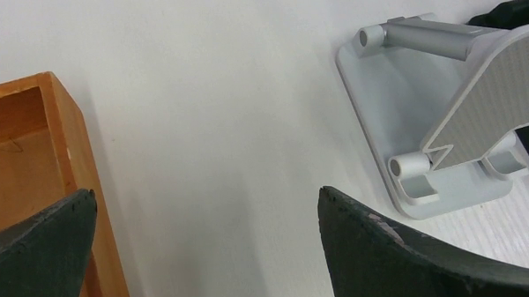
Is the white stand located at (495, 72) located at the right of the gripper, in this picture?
yes

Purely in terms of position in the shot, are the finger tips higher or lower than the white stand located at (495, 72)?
lower

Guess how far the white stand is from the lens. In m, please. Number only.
0.132

